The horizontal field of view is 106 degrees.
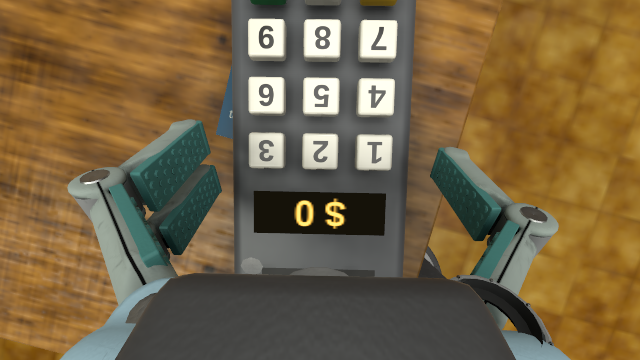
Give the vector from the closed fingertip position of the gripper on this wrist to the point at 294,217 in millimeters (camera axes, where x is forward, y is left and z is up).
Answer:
(15, 17, -34)

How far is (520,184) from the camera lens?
42.00 inches

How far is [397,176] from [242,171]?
93 mm

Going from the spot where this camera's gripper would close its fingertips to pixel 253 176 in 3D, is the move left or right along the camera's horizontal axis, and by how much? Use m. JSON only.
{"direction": "left", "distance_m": 0.042}

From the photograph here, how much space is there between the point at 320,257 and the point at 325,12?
14.4cm

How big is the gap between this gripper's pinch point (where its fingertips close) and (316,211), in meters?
0.034

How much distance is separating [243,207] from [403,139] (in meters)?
0.105

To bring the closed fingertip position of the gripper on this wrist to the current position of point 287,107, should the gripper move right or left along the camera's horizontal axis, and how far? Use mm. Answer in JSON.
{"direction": "left", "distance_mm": 21}

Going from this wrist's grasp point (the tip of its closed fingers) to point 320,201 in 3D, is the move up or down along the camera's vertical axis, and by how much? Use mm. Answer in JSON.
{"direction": "down", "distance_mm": 24}

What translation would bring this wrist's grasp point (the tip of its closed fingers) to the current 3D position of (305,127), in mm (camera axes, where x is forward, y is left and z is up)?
(11, 10, 20)

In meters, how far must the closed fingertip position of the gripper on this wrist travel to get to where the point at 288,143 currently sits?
0.026

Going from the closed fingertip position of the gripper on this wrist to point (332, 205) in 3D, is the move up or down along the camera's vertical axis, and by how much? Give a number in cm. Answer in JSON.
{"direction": "down", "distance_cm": 2.6}

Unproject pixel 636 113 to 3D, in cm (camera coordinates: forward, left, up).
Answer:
(103.6, -135.9, 28.6)

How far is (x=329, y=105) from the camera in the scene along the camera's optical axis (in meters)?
0.131

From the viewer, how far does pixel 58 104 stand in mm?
175

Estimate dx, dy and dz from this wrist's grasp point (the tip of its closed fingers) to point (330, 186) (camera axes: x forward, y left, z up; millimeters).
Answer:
(13, -5, -15)

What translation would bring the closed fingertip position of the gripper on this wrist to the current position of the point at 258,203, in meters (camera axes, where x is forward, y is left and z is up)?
(0.014, 0.039, -0.025)

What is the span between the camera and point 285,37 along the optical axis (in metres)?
0.131

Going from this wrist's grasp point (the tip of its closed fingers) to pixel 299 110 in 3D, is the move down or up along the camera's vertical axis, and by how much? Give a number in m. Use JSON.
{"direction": "up", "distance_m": 0.030}

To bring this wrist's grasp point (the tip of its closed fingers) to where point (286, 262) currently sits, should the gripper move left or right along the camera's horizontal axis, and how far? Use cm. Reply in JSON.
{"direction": "left", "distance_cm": 2.2}
